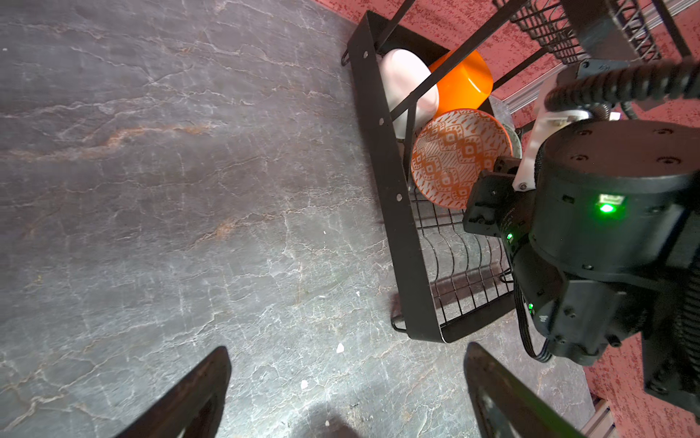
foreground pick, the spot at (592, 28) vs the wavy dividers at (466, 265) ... The spot at (592, 28)
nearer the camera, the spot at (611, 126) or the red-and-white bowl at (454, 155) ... The spot at (611, 126)
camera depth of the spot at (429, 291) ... 26.5 centimetres
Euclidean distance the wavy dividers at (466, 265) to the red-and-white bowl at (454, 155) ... 18.2 centimetres
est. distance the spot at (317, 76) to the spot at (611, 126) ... 32.1 centimetres
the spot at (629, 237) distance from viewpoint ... 11.4 centimetres
